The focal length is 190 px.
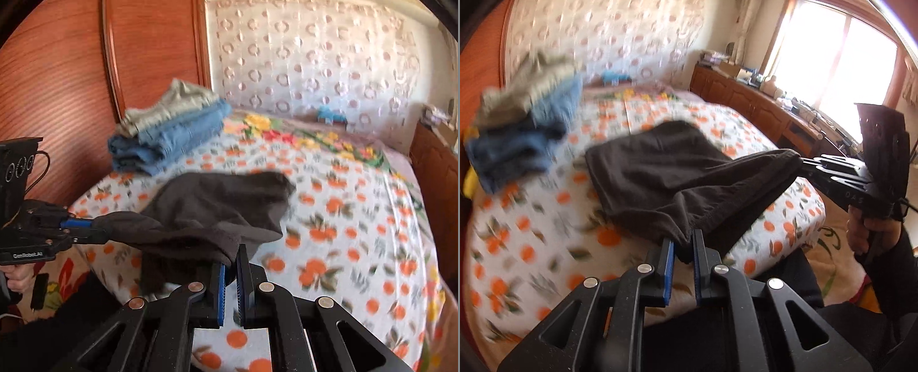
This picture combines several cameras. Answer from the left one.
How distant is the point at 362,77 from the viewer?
4.337 ft

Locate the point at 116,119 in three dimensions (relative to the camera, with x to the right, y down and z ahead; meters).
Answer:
(-0.546, -0.337, 0.789)

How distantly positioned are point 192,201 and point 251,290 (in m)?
0.22

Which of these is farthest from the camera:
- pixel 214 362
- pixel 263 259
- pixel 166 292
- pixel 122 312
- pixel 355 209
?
pixel 355 209

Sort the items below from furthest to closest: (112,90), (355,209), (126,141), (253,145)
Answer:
(112,90) > (253,145) > (126,141) > (355,209)

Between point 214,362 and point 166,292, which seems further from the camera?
point 166,292

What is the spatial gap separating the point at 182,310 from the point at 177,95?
1.469 ft

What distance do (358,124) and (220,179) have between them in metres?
1.96

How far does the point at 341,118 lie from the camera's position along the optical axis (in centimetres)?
161.3

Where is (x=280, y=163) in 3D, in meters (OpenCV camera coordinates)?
(0.105, -0.046, 0.384)

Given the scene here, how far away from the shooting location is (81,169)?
0.68 metres

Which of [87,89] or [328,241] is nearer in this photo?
[328,241]

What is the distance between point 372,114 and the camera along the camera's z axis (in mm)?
1452

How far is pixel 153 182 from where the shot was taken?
14.02 inches

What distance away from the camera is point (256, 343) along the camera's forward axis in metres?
0.14

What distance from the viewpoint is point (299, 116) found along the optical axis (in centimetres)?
191.6

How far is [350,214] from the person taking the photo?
26.0 cm

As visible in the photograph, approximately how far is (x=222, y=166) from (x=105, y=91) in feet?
2.47

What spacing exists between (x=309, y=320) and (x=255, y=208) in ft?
0.65

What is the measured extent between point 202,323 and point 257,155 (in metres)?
0.38

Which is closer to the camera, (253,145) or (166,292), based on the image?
(166,292)

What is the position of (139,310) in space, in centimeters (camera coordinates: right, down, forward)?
(-3.7, 5.0, 6.1)

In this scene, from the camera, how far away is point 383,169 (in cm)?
81.2
